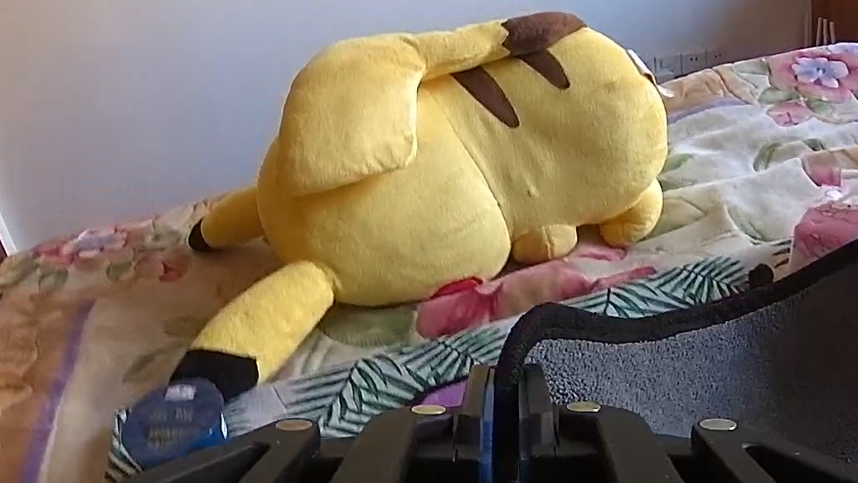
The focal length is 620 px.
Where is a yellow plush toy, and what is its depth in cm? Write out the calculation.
Pixel: (424, 158)
Opposite edges: (344, 42), (438, 289)
Apparent span = sqrt((438 - 344)**2 + (289 - 42)**2) = 264 px
Physical span ~ 21.8 cm
Distance from the camera = focal length * physical span / apparent span = 620 * 21.8 / 264 = 51.2 cm
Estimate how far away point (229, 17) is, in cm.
127.0
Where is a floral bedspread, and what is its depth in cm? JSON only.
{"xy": [802, 150], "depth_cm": 67.4}
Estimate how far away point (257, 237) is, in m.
0.638
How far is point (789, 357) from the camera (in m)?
0.198
